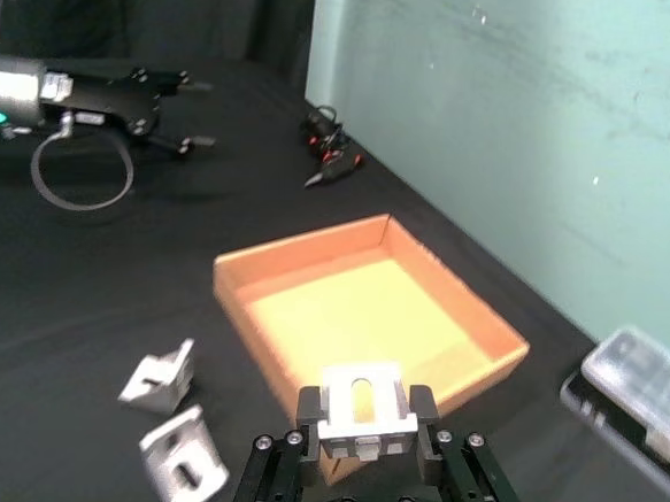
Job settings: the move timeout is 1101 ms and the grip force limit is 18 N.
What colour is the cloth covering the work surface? The cloth is black.
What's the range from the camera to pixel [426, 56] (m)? 0.917 metres
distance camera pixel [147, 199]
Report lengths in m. 0.500 metres
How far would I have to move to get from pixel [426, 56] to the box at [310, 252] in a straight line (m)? 0.643 metres
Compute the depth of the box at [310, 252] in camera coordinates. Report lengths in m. 0.459 metres
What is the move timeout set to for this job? The move timeout is set to 1101 ms.
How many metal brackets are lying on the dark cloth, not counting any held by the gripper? Two metal brackets are lying on the cloth.
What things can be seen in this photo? Open box, metal brackets, robot gripper, another robot arm, black and red tool, clear-lidded case
